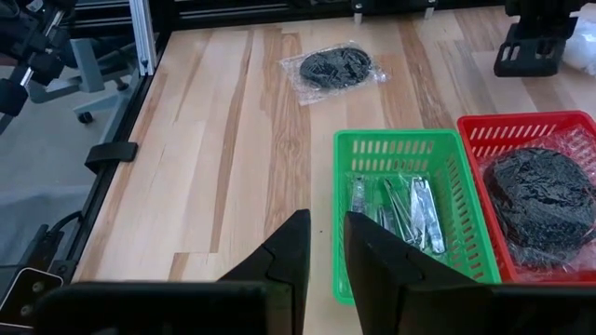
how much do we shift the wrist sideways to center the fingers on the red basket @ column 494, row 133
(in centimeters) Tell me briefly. I'd say 17.9 centimeters to the right.
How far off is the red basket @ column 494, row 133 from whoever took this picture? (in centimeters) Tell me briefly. Around 29.0 centimeters.
